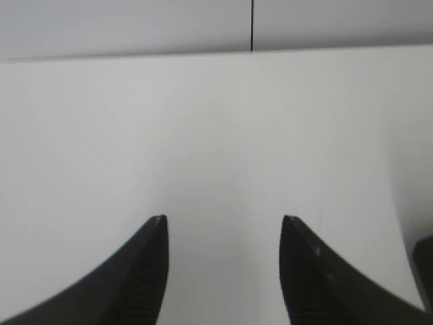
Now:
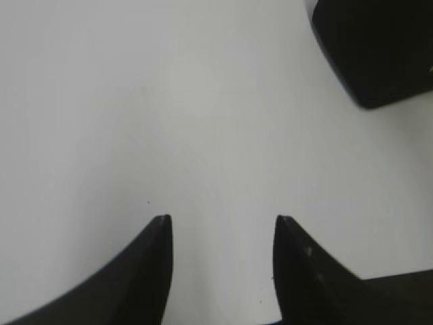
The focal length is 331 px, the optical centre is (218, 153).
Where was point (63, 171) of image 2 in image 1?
out of view
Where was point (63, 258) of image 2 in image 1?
out of view
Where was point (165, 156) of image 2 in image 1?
out of view
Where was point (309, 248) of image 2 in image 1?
on the gripper
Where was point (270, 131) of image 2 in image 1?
out of view
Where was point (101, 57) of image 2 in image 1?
out of view
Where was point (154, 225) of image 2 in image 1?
on the gripper
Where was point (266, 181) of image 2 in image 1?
out of view
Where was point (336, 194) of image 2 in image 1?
out of view
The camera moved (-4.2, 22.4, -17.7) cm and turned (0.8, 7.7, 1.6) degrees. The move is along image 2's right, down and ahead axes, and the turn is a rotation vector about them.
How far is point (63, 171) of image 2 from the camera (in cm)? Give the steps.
In image 1: out of view, so can't triangulate
Depth by eye ≈ 30.6 cm
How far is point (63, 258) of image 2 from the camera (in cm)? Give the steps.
In image 1: out of view, so can't triangulate
Depth by eye ≈ 27.0 cm
